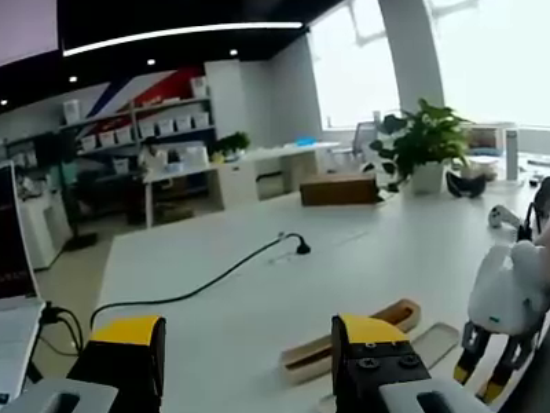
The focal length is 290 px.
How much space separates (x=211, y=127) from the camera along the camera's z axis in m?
5.868

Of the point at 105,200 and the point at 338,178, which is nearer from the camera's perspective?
the point at 338,178

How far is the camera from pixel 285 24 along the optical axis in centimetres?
432.5

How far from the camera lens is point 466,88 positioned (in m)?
2.234

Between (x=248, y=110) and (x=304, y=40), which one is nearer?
(x=304, y=40)

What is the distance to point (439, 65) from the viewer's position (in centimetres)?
239.8

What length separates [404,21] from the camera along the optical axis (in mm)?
2570

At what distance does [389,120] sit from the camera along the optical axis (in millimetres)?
1084

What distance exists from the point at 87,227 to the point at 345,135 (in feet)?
15.948

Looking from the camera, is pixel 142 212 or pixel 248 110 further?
pixel 248 110

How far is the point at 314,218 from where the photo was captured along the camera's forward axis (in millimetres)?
1025

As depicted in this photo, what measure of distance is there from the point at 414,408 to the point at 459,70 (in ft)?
10.338

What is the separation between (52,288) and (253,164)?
2.812 m

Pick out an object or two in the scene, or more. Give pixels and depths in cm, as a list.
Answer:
- case [308,364]: 38.0 cm

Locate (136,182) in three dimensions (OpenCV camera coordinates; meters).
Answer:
(-2.677, -0.437, 5.190)

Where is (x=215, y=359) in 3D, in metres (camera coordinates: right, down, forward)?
(-0.092, 0.248, 0.414)

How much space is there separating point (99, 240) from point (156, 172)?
1.617 m

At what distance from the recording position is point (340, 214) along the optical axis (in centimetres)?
102.0
